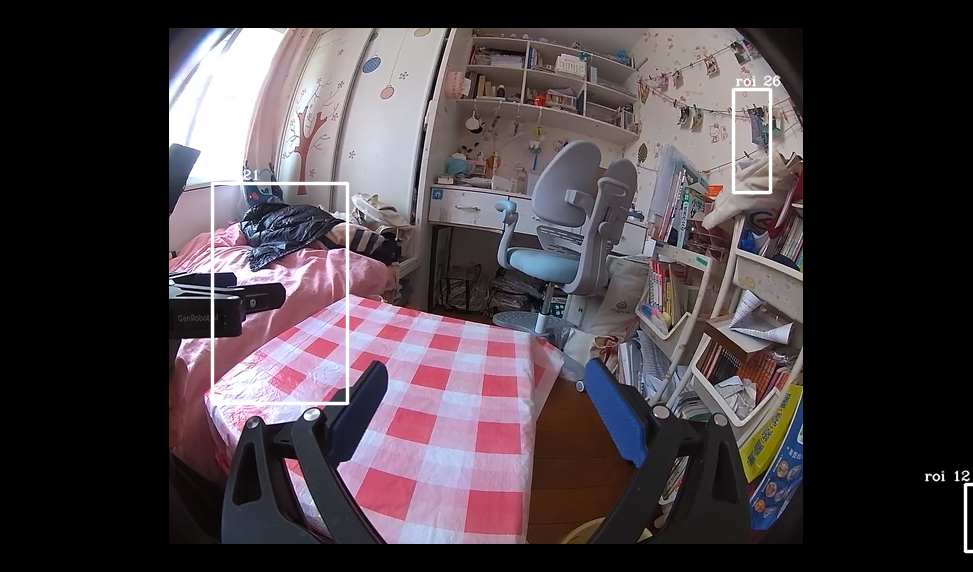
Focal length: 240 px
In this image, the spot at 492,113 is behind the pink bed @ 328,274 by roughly sixty-eight centimetres.
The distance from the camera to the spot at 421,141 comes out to one hundred seven centimetres.
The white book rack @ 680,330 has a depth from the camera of fifty-six centimetres.
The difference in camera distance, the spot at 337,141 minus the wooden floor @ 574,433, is thirty-two centimetres.
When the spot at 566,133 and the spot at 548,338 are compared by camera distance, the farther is the spot at 566,133.
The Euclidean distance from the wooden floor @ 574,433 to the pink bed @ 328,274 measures ninety-eight centimetres.
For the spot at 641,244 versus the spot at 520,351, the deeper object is the spot at 641,244.
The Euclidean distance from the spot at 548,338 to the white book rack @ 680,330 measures fifty-seven centimetres.
